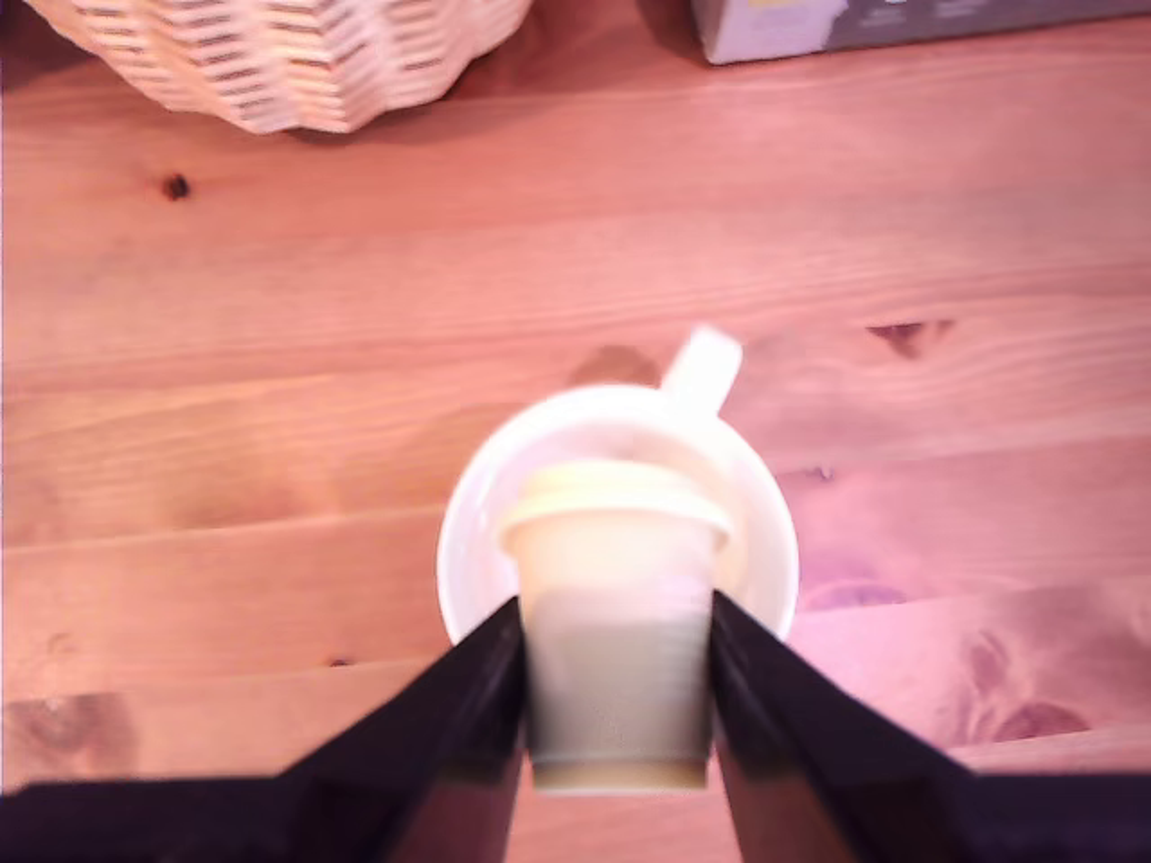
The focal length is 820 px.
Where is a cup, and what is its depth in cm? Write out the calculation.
Location: (614, 543)
Endpoints: (615, 461), (615, 791)
Size in pixels = 791 - 461 = 330 px
Physical size ≈ 4.3 cm
Depth = focal length · physical size / size in pixels = 820 · 4.3 / 330 = 10.7 cm
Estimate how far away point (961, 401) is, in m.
0.28
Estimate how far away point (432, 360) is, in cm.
27.5
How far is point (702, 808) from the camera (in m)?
0.26
